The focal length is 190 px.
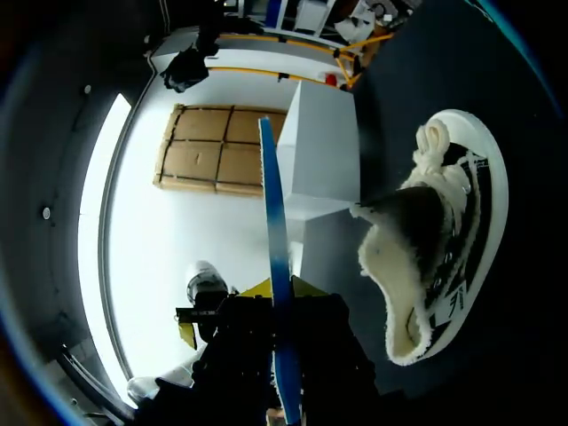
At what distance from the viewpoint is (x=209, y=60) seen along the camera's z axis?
1461mm

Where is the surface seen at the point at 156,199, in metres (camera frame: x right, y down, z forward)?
(-1.128, -0.102, 1.376)

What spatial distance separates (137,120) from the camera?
1.38 metres

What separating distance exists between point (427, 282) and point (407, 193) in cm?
5.7

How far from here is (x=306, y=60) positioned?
5.008 ft

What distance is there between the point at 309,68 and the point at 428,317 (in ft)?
7.43

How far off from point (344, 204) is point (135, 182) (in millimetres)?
1827

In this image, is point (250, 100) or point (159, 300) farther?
point (250, 100)

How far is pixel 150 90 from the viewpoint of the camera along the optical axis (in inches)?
56.34

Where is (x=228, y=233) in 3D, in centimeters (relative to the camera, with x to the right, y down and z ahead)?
(-45.5, 18.5, 146.4)

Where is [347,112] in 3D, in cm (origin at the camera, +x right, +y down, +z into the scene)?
(14.5, -22.9, 37.8)

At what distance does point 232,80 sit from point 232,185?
1198mm

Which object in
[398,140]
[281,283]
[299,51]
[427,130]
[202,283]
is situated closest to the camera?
[281,283]

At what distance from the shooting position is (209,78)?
5.078 feet

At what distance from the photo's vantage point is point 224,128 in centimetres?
142.5

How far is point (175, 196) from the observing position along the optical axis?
1.41 metres

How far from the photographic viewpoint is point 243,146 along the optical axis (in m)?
1.42

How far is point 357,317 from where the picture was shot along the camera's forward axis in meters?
0.29

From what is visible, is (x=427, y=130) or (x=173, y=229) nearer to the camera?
(x=427, y=130)

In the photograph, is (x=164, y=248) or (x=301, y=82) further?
(x=164, y=248)

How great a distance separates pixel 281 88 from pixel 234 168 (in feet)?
3.31

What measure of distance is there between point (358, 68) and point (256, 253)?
2.13m

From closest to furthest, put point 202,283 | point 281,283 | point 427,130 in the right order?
point 281,283
point 427,130
point 202,283
